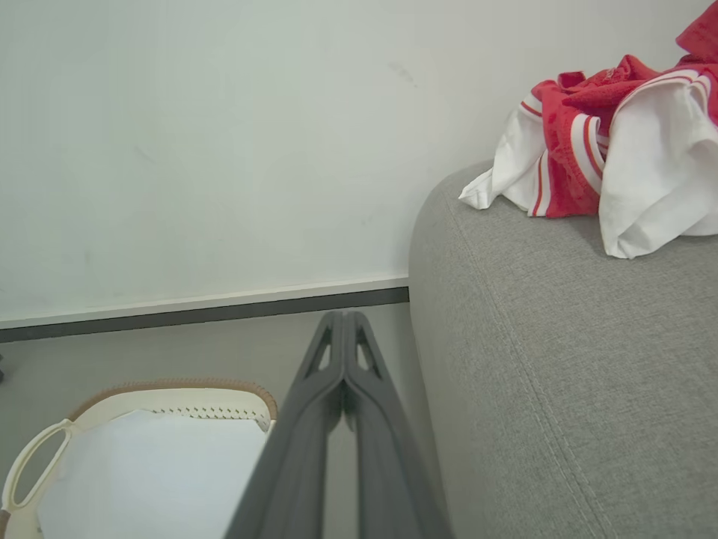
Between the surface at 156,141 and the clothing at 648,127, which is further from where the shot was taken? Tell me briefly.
The surface at 156,141 is further away.
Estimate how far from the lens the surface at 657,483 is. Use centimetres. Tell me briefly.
About 15.7 centimetres from the camera.
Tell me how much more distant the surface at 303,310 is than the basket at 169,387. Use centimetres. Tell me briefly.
About 31.0 centimetres further away.
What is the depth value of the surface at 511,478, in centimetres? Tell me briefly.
The camera is 20.3 centimetres from the surface at 511,478.
